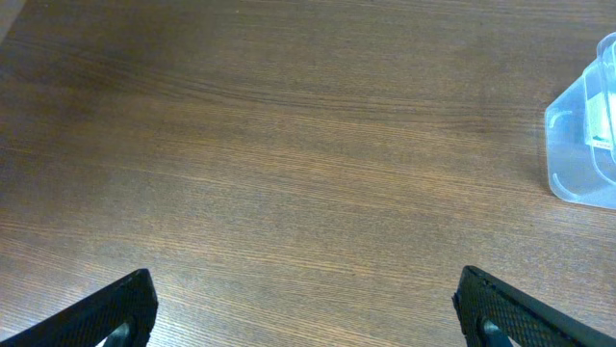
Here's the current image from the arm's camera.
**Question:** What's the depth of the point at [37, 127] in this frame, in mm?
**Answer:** 395 mm

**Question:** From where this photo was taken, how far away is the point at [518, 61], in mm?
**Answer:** 374 mm

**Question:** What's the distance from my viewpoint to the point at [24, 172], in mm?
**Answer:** 375 mm

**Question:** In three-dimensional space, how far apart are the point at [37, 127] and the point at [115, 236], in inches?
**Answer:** 7.7 in

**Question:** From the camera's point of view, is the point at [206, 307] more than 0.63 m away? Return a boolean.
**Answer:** False

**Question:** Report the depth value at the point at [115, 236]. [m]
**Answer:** 0.338 m

